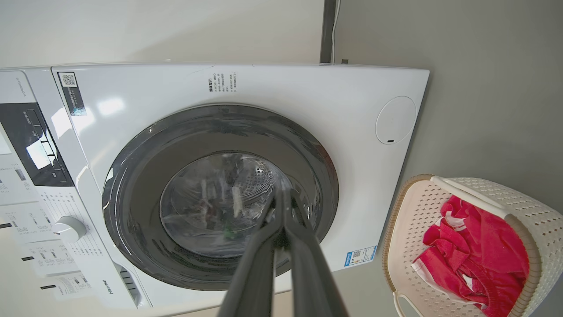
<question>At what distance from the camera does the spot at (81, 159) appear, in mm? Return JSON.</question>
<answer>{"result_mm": 371}</answer>
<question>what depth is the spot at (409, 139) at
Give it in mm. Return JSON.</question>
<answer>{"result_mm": 510}</answer>
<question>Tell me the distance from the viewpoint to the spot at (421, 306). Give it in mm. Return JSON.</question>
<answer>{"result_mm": 423}</answer>
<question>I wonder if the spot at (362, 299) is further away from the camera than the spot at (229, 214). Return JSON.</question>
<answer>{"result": true}</answer>
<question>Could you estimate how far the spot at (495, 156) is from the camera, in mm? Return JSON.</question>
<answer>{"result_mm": 355}</answer>
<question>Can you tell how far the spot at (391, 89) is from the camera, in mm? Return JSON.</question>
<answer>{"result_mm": 438}</answer>
